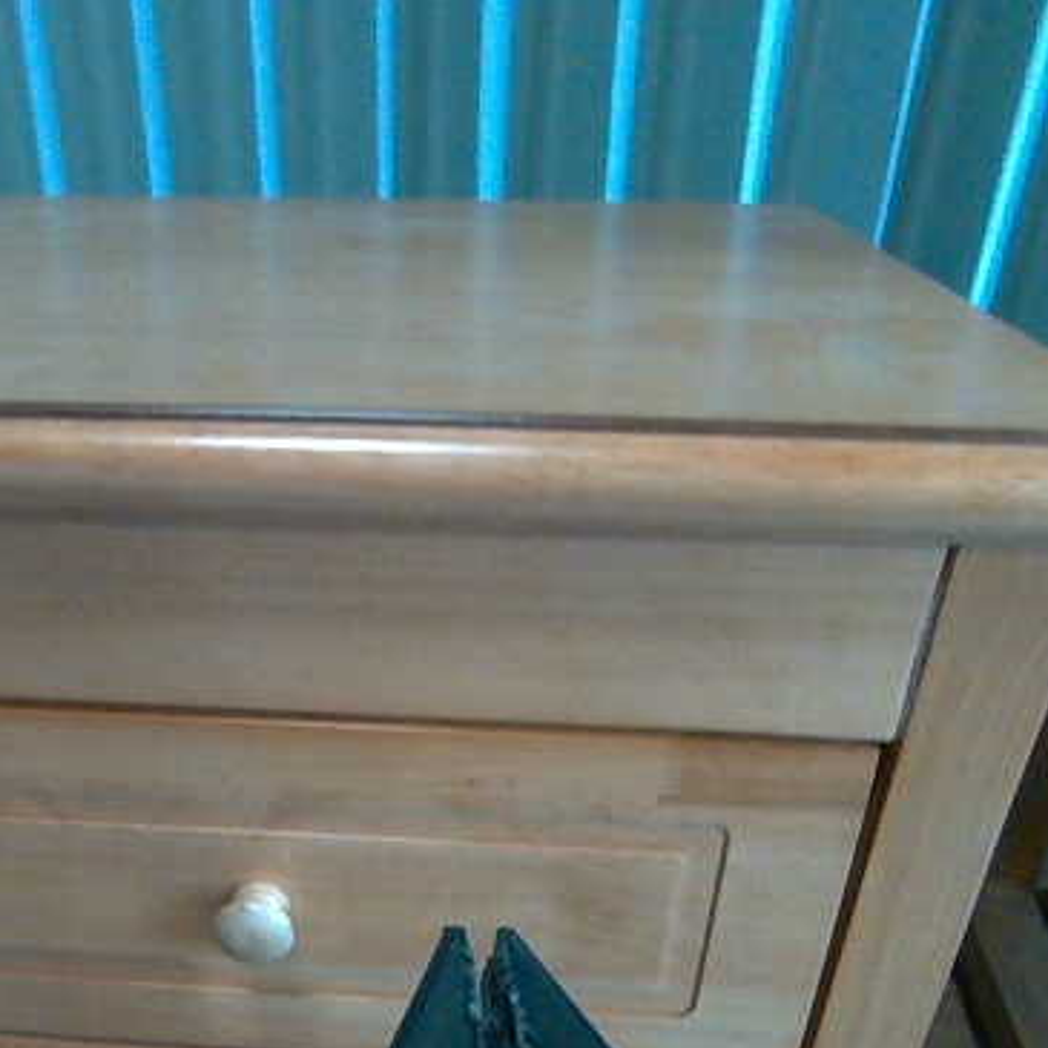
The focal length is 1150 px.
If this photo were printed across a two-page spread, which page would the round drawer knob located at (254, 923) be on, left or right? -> left
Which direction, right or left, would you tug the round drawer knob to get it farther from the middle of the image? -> left
